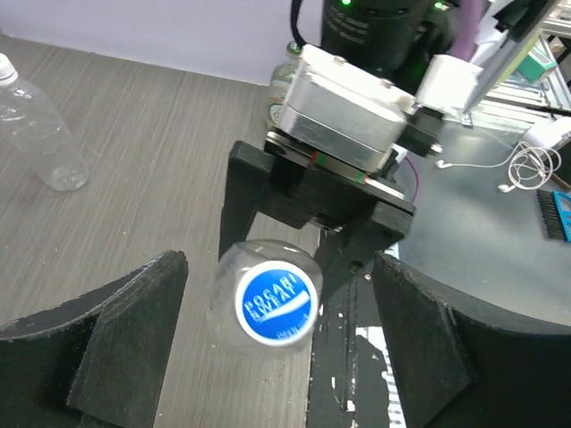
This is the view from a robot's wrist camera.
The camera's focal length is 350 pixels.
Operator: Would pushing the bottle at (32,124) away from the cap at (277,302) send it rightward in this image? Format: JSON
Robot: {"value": "no"}
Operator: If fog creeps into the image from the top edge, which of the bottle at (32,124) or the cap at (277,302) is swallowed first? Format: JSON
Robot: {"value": "the bottle"}
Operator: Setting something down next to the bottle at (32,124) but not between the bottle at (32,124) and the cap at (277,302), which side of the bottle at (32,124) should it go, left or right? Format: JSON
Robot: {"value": "left"}
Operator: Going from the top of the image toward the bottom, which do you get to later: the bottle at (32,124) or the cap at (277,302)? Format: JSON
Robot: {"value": "the cap"}
